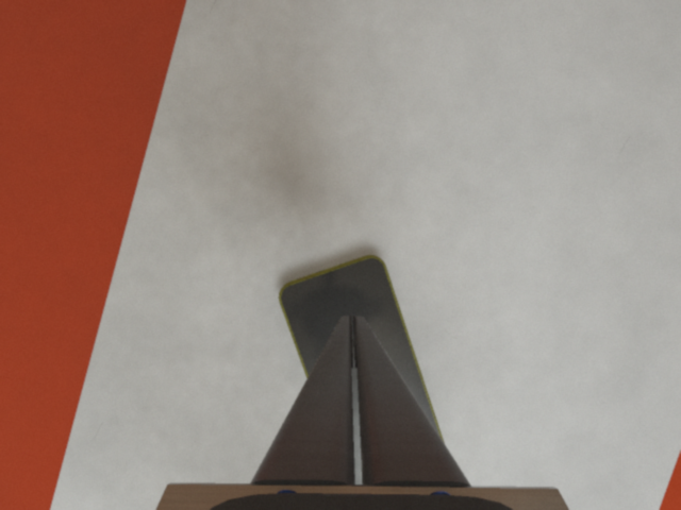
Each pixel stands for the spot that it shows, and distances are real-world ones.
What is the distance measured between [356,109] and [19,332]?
271 millimetres

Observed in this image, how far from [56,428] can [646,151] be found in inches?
18.02

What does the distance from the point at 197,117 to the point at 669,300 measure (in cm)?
36.2

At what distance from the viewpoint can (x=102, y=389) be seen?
174 mm

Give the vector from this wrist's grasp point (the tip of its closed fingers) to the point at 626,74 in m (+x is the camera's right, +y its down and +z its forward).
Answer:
(0.195, -0.159, 0.051)

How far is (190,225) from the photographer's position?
171mm

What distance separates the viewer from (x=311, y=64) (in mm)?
170

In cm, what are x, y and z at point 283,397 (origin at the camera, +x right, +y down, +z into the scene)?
(-4.0, 10.1, 18.1)

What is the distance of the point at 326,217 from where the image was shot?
0.175 m

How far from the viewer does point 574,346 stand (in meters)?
0.189

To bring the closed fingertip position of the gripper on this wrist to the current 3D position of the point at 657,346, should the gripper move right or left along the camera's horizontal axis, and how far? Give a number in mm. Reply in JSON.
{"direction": "right", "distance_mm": 232}

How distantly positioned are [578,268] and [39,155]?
0.376 metres

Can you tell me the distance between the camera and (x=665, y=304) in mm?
190

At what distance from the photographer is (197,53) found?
0.544ft

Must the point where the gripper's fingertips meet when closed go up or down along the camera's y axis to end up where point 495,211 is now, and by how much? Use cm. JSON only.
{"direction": "up", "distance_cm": 6.3}

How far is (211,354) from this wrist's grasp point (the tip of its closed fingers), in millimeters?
113

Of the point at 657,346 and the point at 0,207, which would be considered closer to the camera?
the point at 0,207

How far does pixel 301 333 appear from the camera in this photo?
0.559 ft

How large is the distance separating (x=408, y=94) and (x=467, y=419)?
9.28 inches

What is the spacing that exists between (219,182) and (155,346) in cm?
12.1

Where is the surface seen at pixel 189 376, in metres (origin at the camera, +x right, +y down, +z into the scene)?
(-0.104, 0.084, 0.177)

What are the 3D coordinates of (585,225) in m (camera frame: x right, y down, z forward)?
(0.177, -0.021, 0.184)

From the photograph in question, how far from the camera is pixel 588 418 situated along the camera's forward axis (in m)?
0.192
